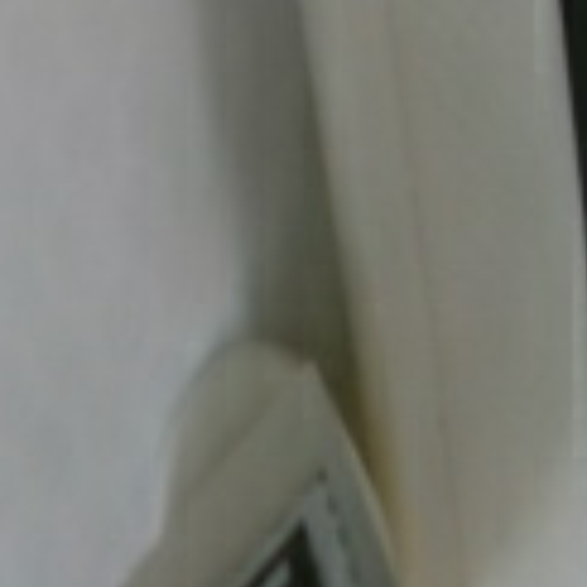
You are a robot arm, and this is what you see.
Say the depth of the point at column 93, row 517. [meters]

Around 0.122 m

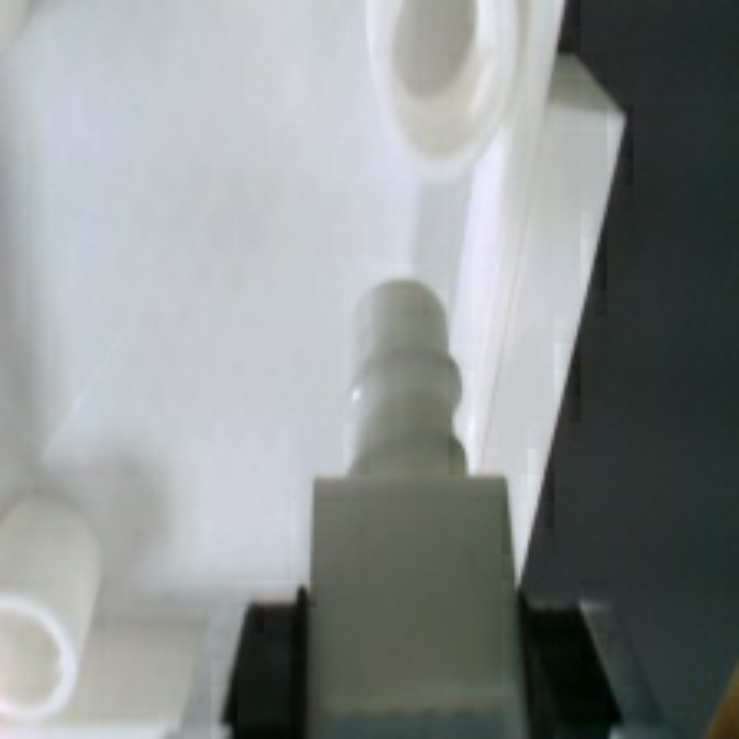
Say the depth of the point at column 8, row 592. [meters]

Around 0.166 m

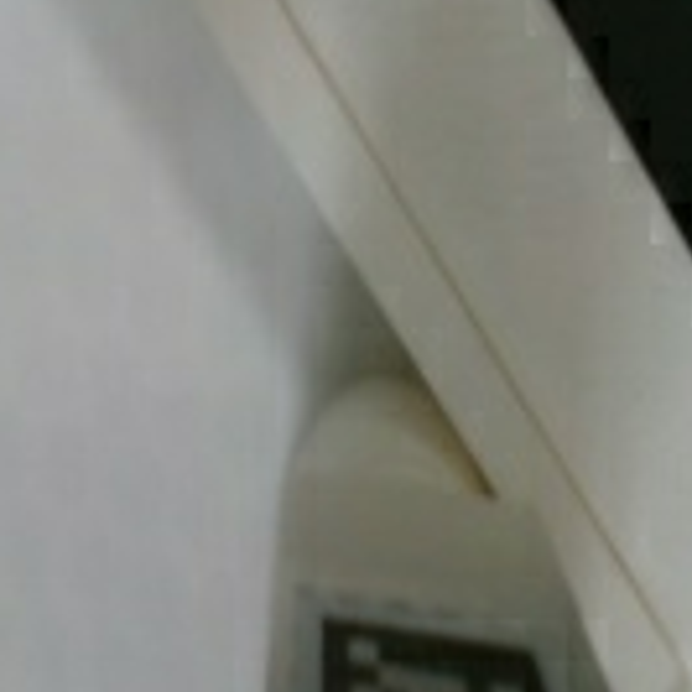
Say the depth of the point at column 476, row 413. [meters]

Around 0.097 m

